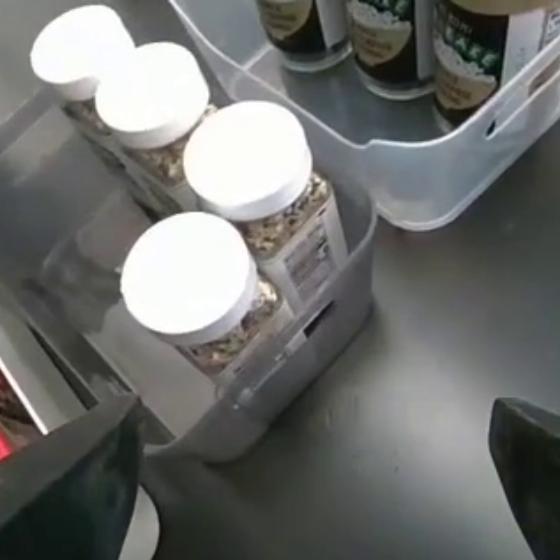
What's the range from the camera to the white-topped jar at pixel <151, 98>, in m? Estimated at 0.236 m.
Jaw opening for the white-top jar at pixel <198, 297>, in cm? That'd be about 5.7 cm.
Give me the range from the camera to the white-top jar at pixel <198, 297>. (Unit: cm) Roughly 19.3 cm from the viewpoint.
